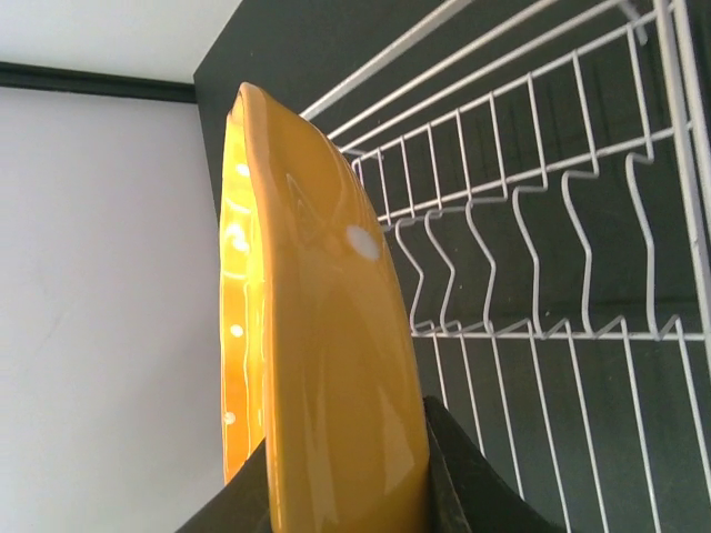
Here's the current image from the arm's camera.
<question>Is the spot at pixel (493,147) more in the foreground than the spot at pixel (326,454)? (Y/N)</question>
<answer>N.</answer>
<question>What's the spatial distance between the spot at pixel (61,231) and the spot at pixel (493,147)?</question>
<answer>696 millimetres.</answer>
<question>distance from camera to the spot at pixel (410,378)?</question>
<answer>75 millimetres.</answer>
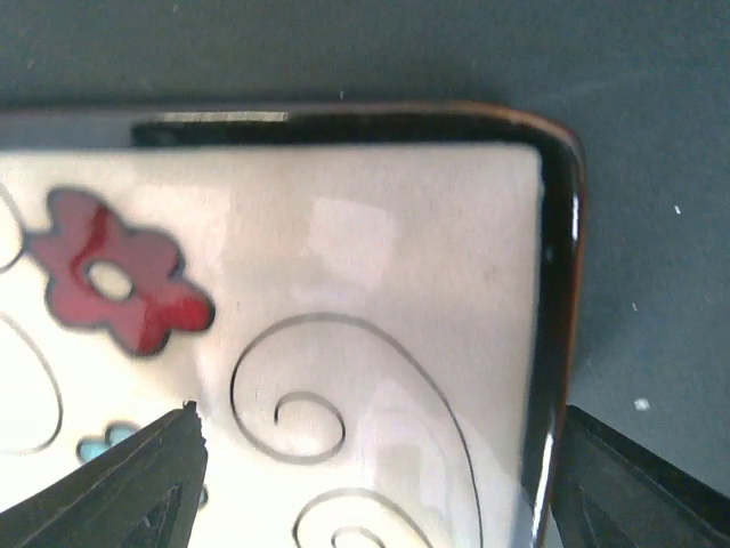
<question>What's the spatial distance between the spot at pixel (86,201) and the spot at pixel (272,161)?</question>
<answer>39 millimetres.</answer>
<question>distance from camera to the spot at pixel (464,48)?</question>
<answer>73 millimetres.</answer>
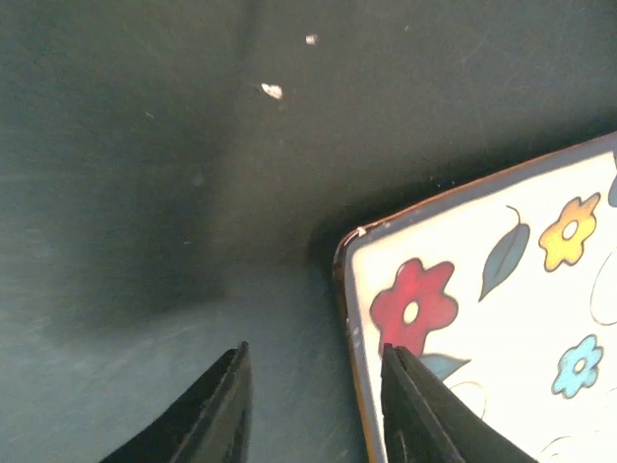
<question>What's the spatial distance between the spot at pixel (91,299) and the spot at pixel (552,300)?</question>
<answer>176 millimetres.</answer>
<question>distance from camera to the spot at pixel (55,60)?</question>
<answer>85 millimetres.</answer>
